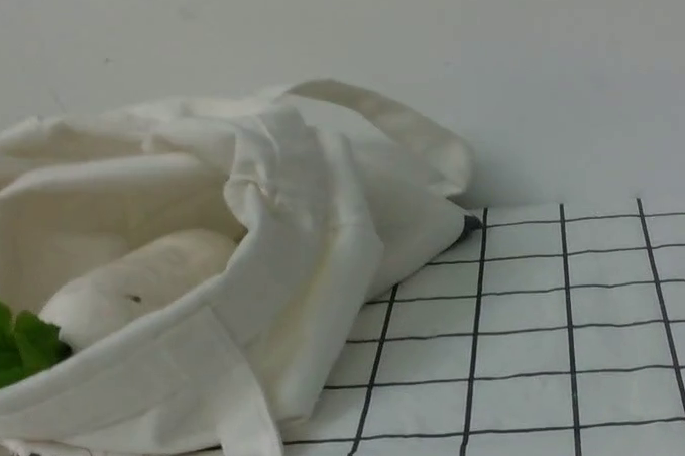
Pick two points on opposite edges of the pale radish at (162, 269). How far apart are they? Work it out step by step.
Physical size ≈ 8.8 cm
Endpoints: (56, 325), (226, 237)
Apparent size = √((226 − 56)² + (325 − 237)²) = 191 px
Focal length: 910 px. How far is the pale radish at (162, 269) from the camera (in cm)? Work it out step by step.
Distance from the camera = focal length × physical size ÷ apparent size = 910 × 8.8 ÷ 191 = 41.9 cm
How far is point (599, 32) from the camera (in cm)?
53.2
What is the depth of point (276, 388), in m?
0.391
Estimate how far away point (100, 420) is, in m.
0.371
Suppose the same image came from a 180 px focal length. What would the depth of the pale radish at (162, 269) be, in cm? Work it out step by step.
Distance from the camera = focal length × physical size ÷ apparent size = 180 × 8.8 ÷ 191 = 8.3 cm
